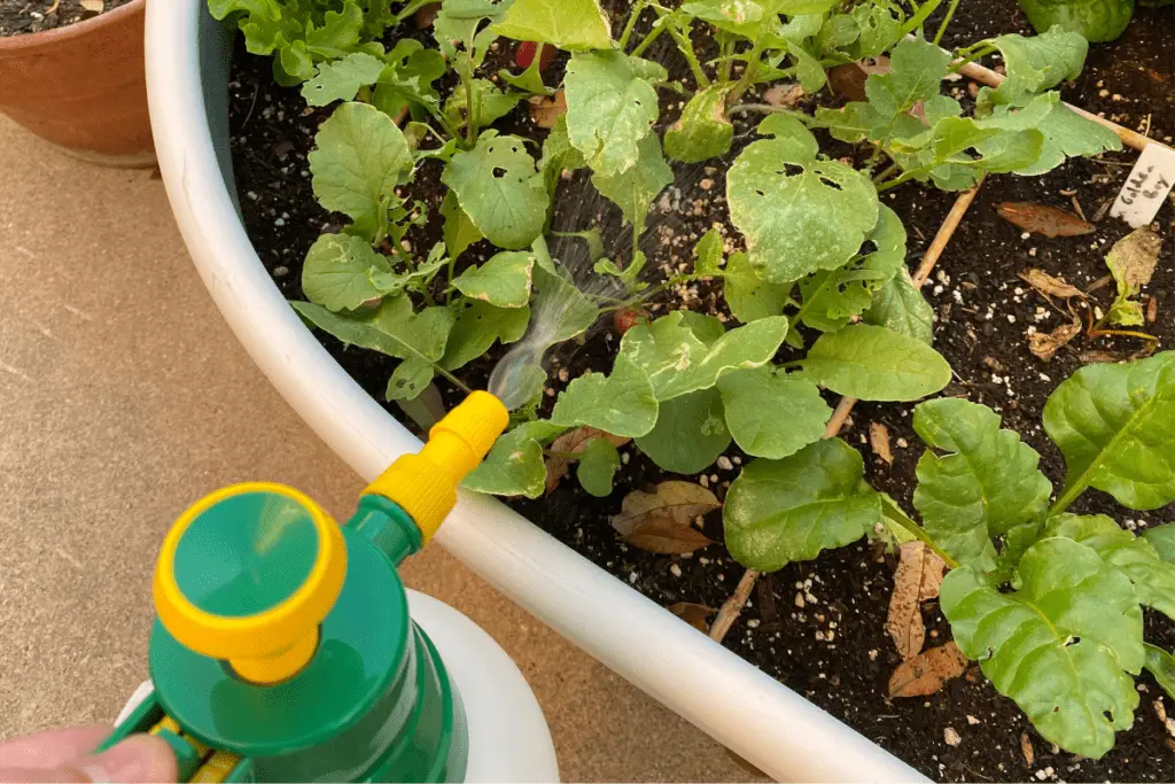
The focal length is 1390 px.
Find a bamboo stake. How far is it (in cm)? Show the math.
Position in the image: (846, 403)
Opposite edges: (715, 638), (996, 75)
Apparent span = sqrt((996 - 715)^2 + (638 - 75)^2) = 629 px
Real span ≈ 34.9 cm
Depth = focal length * real span / apparent span = 1390 * 34.9 / 629 = 77.1 cm
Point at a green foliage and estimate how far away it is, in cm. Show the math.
Position in the image: (1057, 642)
Opposite edges: (972, 569), (1127, 727)
Apparent span = sqrt((1127 - 972)^2 + (727 - 569)^2) = 221 px
Real span ≈ 9.7 cm
Depth = focal length * real span / apparent span = 1390 * 9.7 / 221 = 61.0 cm
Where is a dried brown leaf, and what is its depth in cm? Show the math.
Position in the image: (912, 596)
Opposite edges: (902, 658), (923, 542)
Apparent span = sqrt((923 - 902)^2 + (658 - 542)^2) = 118 px
Real span ≈ 6.3 cm
Depth = focal length * real span / apparent span = 1390 * 6.3 / 118 = 74.2 cm
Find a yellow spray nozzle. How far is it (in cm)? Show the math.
Position in the image: (443, 462)
Opposite edges: (403, 509), (497, 398)
Apparent span = sqrt((497 - 403)^2 + (509 - 398)^2) = 145 px
Real span ≈ 5.6 cm
Depth = focal length * real span / apparent span = 1390 * 5.6 / 145 = 53.7 cm
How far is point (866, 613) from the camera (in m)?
0.74
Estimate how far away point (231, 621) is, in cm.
41.4
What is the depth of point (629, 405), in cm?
62.1
